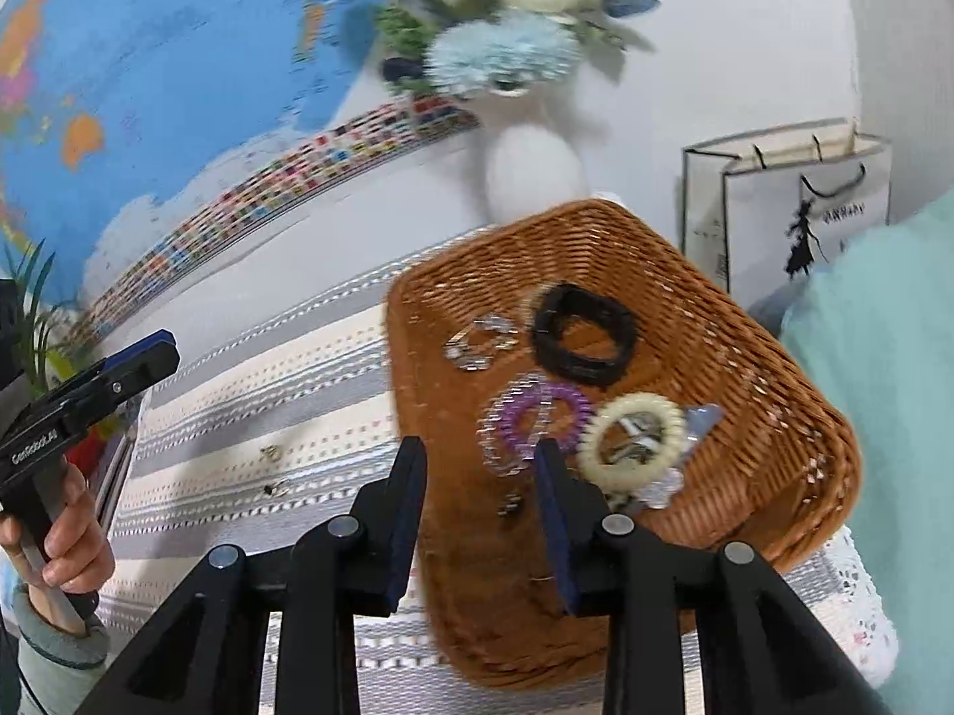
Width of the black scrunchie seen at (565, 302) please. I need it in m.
0.061
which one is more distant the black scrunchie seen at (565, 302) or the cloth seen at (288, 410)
cloth
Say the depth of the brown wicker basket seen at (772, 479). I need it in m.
0.155
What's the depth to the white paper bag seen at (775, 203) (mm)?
339
